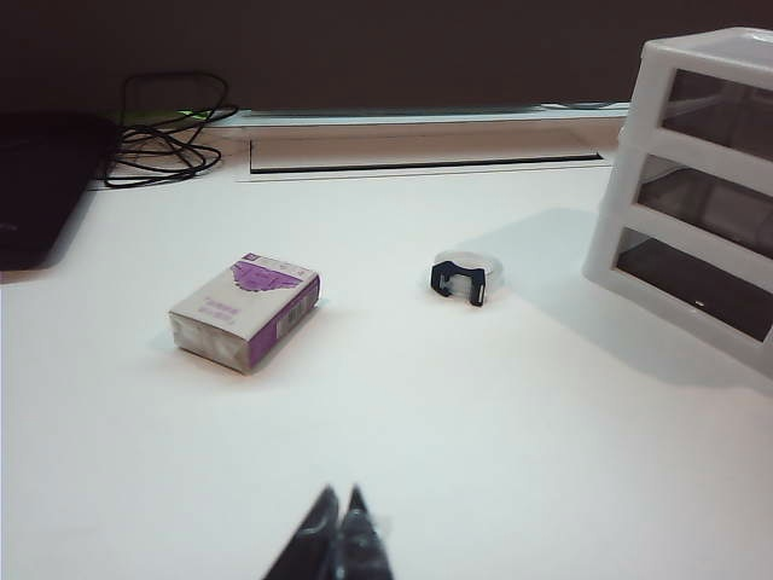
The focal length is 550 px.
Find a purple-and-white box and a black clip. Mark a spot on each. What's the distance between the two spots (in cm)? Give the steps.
Purple-and-white box: at (232, 320), depth ≈ 30.2 cm
Black clip: at (447, 268), depth ≈ 37.6 cm
Difference across the image ≈ 12.9 cm
Depth difference = 37.6 − 30.2 = 7.4 cm
Straight-line distance = √(difference across the image² + depth difference²) = √(12.9² + 7.4²) = 14.9 cm
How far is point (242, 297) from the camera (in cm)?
31.9
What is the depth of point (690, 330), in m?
0.355
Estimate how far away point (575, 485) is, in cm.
25.7
